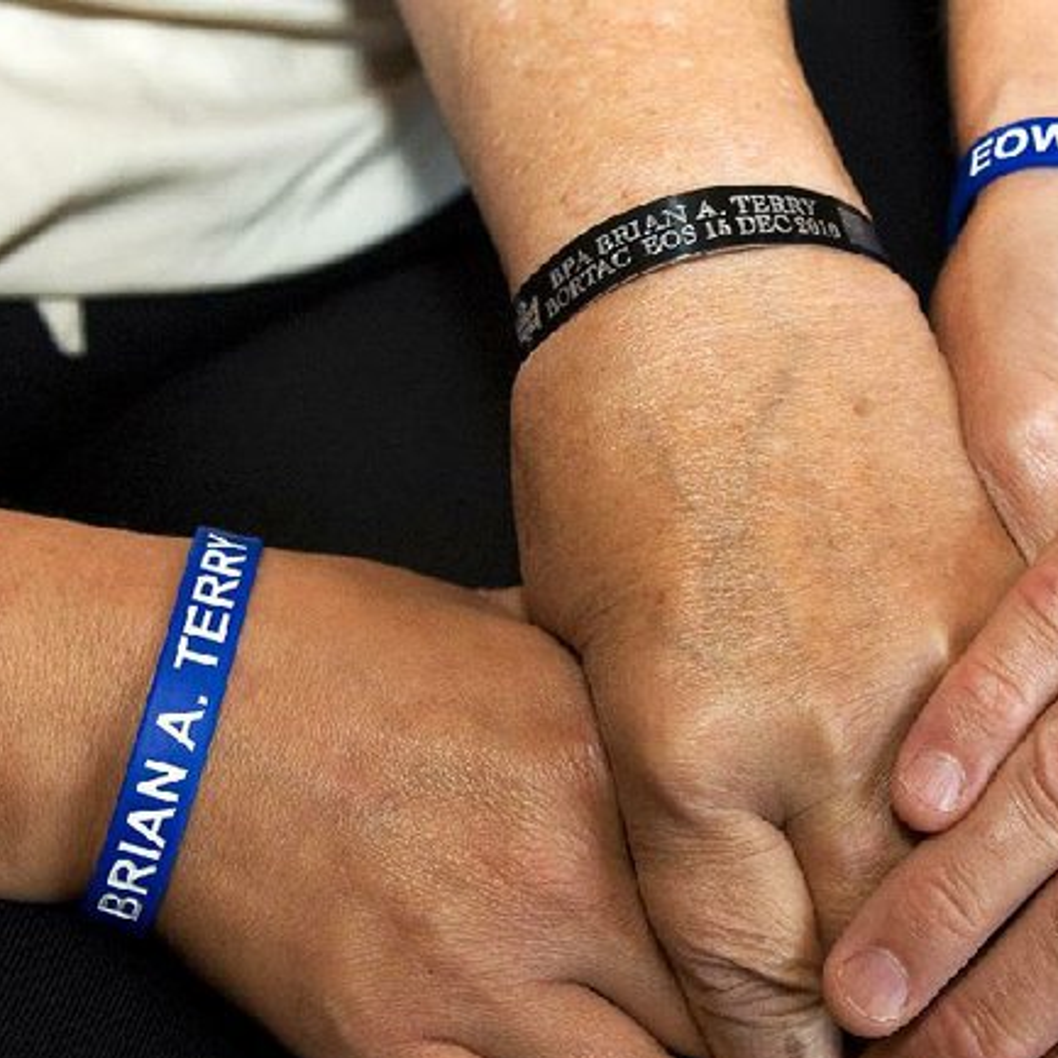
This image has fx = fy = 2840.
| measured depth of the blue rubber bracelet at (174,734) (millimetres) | 427 |
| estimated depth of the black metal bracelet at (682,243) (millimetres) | 441 |
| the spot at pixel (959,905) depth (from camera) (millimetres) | 419 |
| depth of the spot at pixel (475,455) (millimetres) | 504 |
